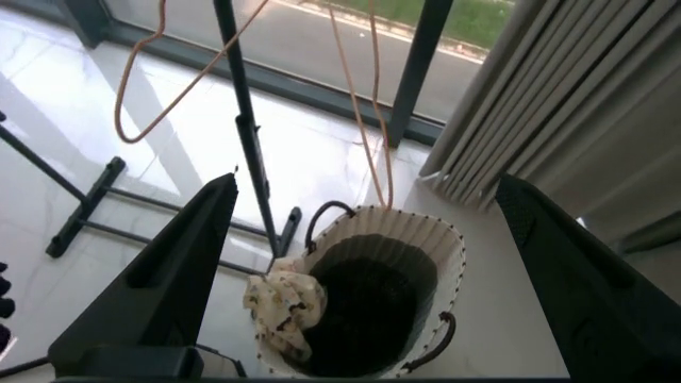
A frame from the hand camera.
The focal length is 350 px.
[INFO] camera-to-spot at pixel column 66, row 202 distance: 1.28 m.
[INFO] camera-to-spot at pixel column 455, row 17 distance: 1.04 m.
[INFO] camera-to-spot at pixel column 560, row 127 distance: 0.98 m.
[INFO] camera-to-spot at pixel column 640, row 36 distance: 0.75 m.
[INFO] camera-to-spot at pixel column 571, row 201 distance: 1.21 m.
